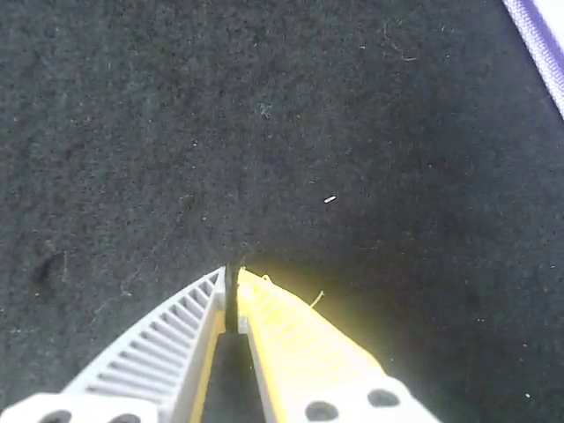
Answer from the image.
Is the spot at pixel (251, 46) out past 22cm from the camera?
Nope.
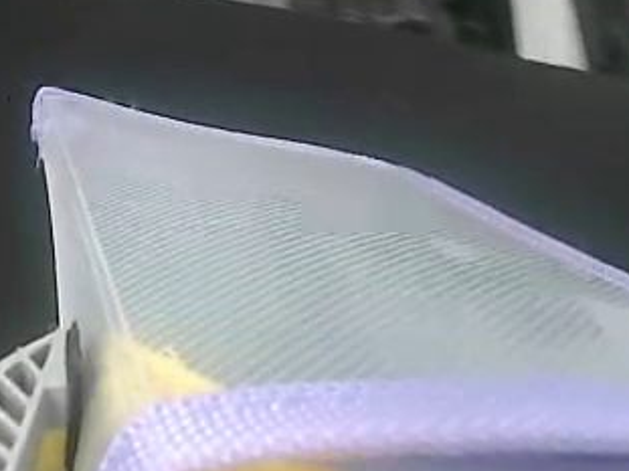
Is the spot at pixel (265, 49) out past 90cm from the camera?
Nope.
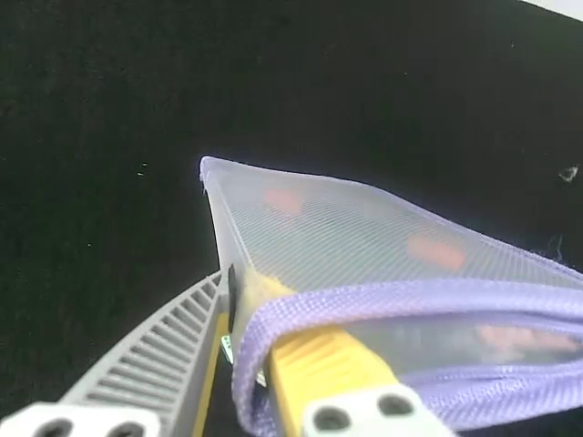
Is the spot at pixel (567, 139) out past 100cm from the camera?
Nope.
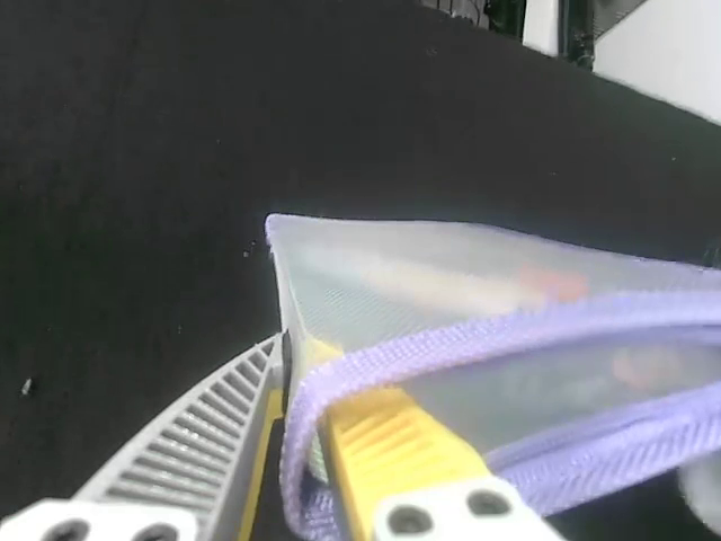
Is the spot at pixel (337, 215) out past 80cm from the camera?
Nope.
